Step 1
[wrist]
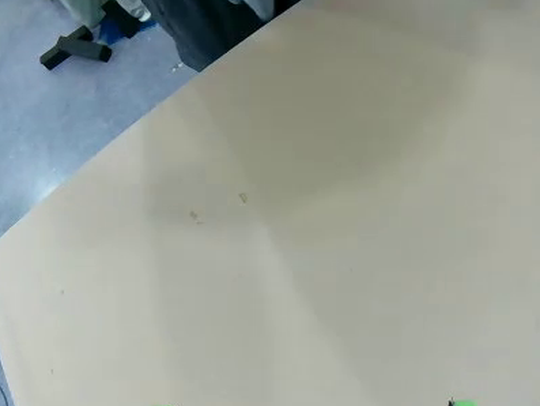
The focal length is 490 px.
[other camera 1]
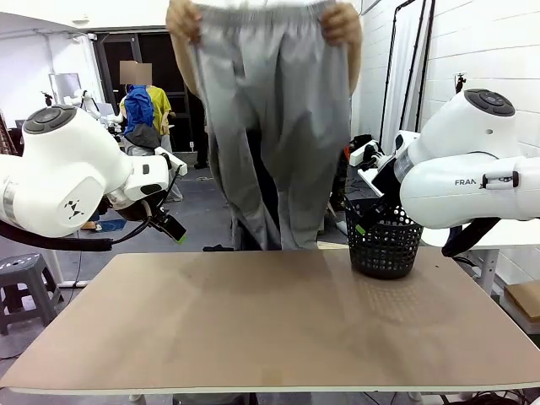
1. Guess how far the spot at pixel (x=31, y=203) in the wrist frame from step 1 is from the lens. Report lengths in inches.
72.5
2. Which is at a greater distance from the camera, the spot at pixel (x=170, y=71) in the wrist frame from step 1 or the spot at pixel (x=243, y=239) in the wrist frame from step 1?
spot at pixel (x=170, y=71) in the wrist frame from step 1
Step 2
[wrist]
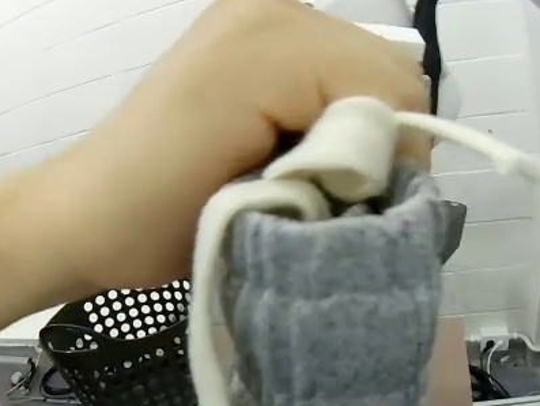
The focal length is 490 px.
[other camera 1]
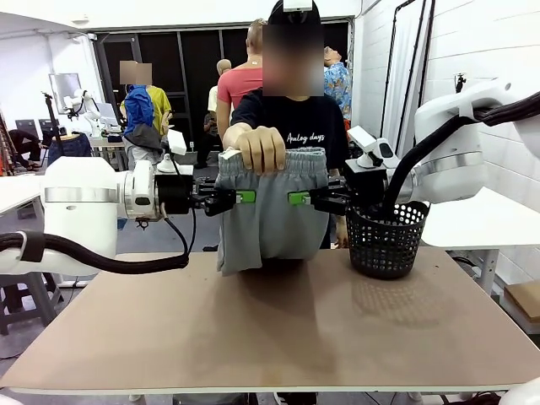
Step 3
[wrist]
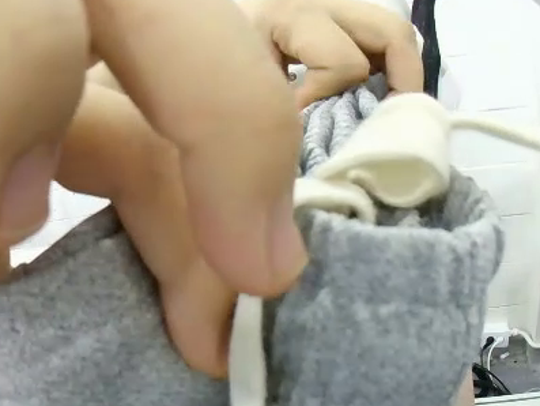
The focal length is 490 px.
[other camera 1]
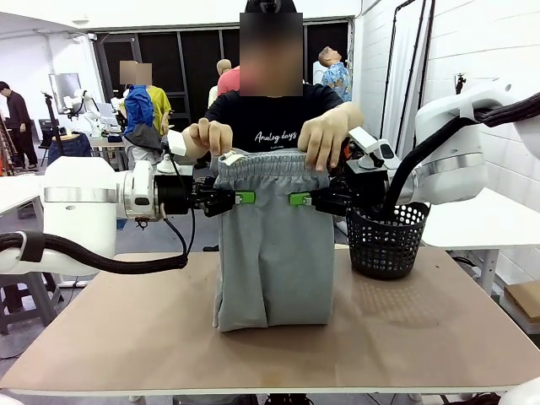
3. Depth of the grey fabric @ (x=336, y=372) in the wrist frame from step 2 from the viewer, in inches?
2.7
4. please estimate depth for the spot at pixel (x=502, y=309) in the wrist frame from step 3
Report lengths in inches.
72.3
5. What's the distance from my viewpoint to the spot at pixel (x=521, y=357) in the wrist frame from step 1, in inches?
14.4
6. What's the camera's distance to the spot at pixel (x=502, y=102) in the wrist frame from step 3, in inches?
60.5
